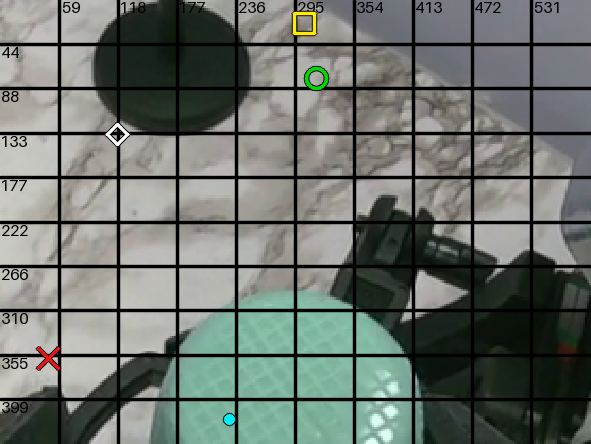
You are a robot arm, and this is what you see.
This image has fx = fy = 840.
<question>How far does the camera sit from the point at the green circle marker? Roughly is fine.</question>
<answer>Around 0.62 m.</answer>
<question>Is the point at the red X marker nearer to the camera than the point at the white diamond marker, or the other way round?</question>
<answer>Closer: the point at the red X marker</answer>
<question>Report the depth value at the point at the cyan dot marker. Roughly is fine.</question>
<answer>I'd say 0.12 m.</answer>
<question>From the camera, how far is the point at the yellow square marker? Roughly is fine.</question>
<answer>It's roughly 0.65 m from the lens.</answer>
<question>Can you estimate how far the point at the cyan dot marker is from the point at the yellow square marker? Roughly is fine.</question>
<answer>My estimate is 0.56 m.</answer>
